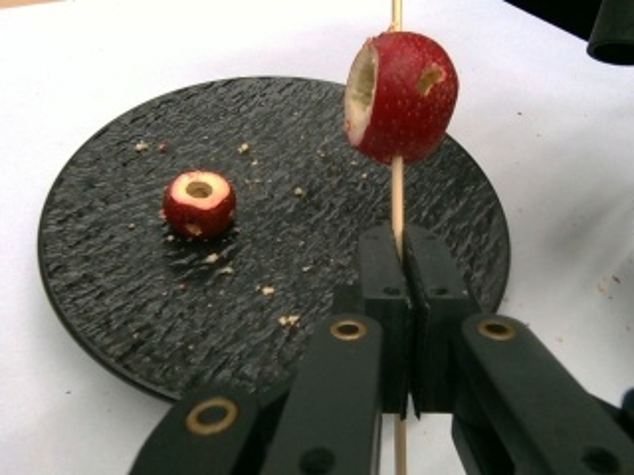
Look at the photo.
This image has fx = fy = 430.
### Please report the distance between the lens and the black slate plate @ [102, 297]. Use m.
0.166 m

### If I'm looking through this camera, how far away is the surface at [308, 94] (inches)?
10.6 in

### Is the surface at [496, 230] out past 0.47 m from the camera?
no

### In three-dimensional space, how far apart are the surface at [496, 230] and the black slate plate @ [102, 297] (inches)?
6.8 in

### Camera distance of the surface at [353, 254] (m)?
0.206 m

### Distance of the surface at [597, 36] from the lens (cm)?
14.2 cm

